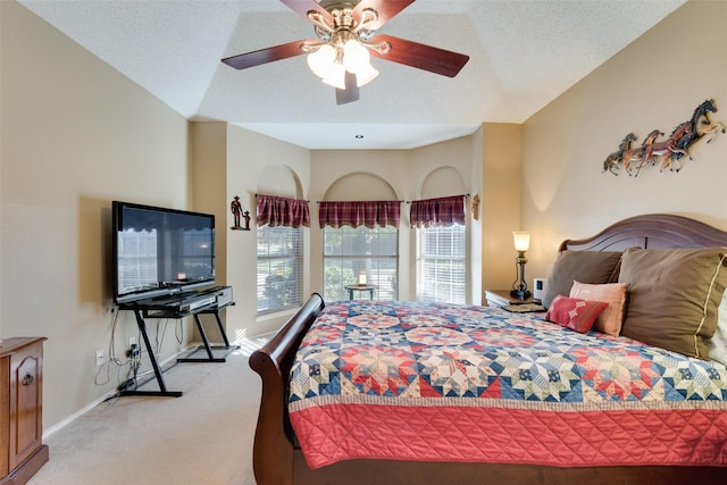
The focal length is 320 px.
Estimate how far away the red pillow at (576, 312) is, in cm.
195.7
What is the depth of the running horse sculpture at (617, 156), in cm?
245.7
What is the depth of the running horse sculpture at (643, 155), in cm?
226.0
